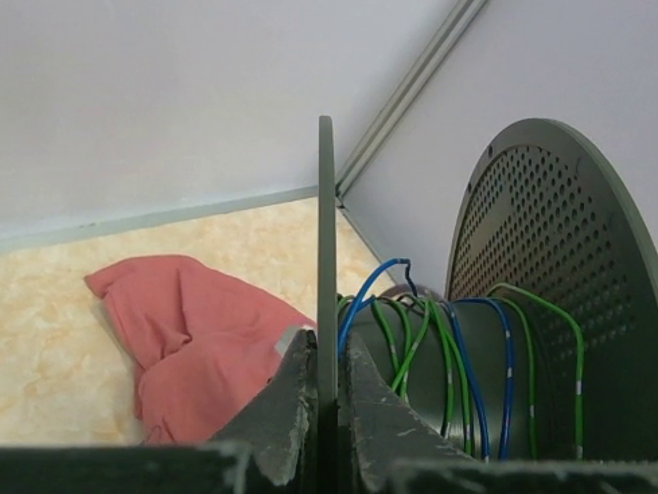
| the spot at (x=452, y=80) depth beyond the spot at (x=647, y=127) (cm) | 18.2 |
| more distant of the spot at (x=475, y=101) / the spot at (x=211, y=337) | spot at (x=475, y=101) |
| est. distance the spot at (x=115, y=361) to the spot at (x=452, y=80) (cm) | 66.1 |
